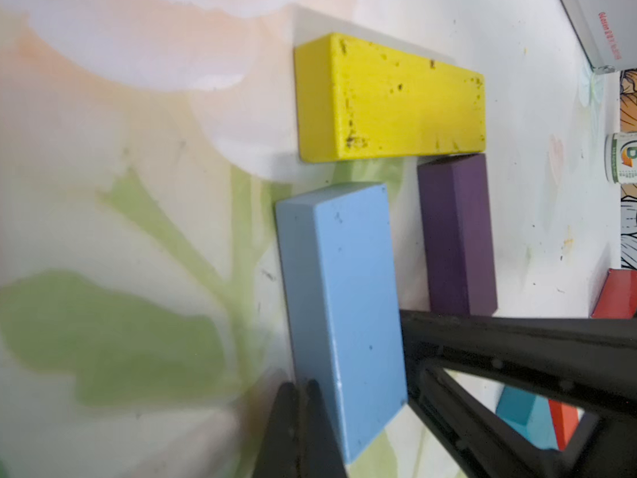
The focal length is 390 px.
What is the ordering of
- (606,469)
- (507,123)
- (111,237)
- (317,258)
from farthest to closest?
(507,123) → (606,469) → (317,258) → (111,237)

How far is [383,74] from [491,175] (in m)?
0.115

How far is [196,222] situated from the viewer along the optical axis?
8.1 cm

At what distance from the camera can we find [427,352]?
12.7 centimetres

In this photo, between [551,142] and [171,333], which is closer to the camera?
[171,333]

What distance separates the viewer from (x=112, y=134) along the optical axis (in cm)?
6.7

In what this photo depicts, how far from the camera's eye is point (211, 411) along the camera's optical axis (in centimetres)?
8.8

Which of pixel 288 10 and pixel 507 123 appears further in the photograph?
pixel 507 123

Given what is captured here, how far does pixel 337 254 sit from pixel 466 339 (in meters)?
0.053

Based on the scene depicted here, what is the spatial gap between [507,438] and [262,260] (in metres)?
0.094

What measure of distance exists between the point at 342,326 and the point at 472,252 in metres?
0.073

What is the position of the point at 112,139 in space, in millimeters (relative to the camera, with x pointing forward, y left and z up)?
(68, 38, 17)

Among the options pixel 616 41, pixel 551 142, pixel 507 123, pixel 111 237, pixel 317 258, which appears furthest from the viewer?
pixel 616 41

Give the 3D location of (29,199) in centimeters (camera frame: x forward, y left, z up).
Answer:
(6.0, 4.6, 0.6)

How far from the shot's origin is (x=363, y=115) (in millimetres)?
96

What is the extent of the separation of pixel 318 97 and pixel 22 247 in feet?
0.218

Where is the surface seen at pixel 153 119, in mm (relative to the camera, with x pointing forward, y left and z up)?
(72, 33, 22)

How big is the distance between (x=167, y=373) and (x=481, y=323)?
0.298 feet

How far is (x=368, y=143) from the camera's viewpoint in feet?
0.323

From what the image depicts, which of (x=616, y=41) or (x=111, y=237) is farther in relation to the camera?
(x=616, y=41)

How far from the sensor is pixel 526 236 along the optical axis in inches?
9.30

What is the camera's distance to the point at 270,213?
0.313 ft

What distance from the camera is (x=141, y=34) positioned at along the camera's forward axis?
6.9 centimetres
